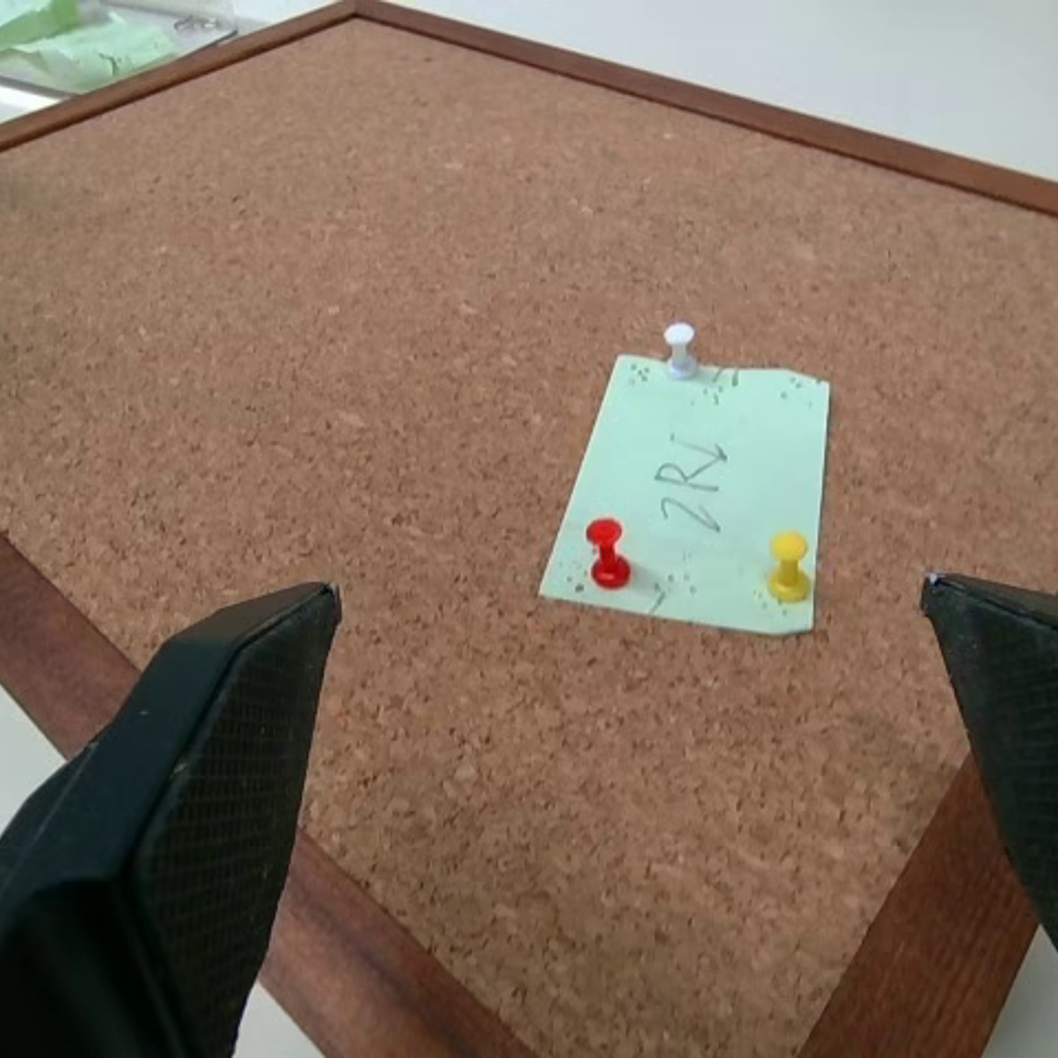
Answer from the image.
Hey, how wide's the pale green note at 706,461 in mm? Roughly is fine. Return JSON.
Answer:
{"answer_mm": 50}
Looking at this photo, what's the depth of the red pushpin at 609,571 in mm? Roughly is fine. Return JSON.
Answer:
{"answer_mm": 165}
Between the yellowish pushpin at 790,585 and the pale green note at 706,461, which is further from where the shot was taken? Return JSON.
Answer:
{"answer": "pale green note"}
